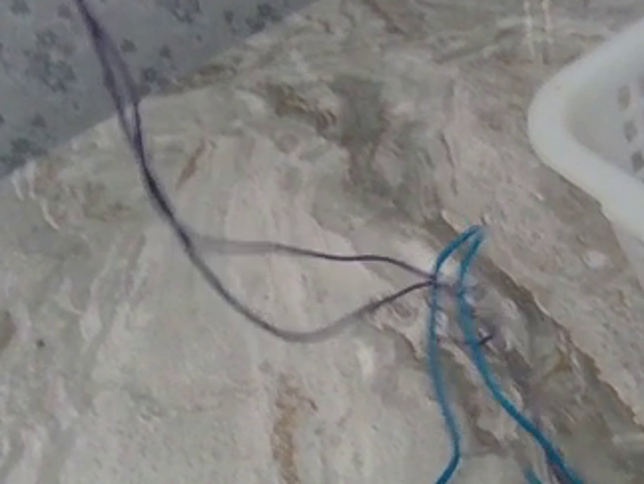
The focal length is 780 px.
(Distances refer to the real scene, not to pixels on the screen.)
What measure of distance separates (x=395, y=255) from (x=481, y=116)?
0.12 meters

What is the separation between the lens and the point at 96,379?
0.39 m

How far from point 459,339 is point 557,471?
0.08 metres

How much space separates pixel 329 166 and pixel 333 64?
0.377 feet

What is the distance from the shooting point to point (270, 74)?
1.836ft

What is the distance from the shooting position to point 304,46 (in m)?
0.57

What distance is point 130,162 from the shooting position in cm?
52.8

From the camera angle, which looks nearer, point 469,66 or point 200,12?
point 469,66

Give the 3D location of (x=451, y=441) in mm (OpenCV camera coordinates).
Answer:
(52, 80, 307)

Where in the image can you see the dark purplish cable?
(314, 317)

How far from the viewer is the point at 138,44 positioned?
640 millimetres

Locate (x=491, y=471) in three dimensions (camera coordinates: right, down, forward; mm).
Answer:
(65, 88, 292)

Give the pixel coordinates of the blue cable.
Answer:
(479,357)

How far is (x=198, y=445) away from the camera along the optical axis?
1.124ft

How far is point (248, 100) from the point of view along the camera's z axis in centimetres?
54.3

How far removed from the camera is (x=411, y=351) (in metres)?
0.34

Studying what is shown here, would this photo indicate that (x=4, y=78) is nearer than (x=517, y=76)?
No

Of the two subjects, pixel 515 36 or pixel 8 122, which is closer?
pixel 515 36

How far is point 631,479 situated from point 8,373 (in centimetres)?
30.7
